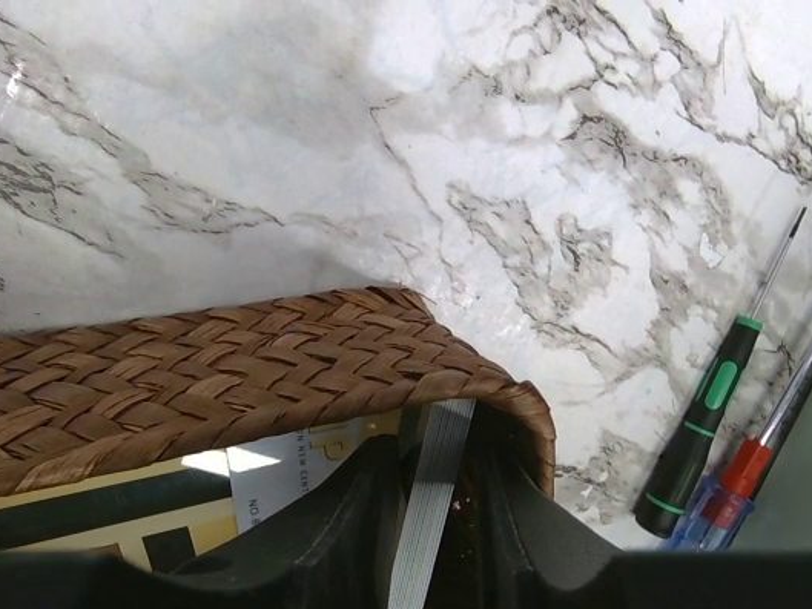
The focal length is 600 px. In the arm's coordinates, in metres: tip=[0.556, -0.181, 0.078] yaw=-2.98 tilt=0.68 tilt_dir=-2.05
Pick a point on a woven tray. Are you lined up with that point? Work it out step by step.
Woven tray: pixel (74, 405)
Where the gripper would land, going straight down: (435, 451)
Error right in the picture ≈ -0.074 m
Error up in the picture ≈ 0.023 m
Picture right, in the arm's axes = (cos(yaw), sin(yaw)) = (cos(-2.98), sin(-2.98)) = (-0.987, -0.161)
Picture up, in the arm's axes = (-sin(yaw), cos(yaw)) = (0.161, -0.987)
Move = error right · picture right + error up · picture up = -0.074 · (-0.987, -0.161) + 0.023 · (0.161, -0.987) = (0.077, -0.011) m
Target = tip + move = (0.556, -0.181) + (0.077, -0.011) = (0.633, -0.192) m
Distance to move = √(0.077² + (-0.011)²) = 0.078 m
Lined up (within 0.02 m)? 0.078 ≥ 0.02, so no
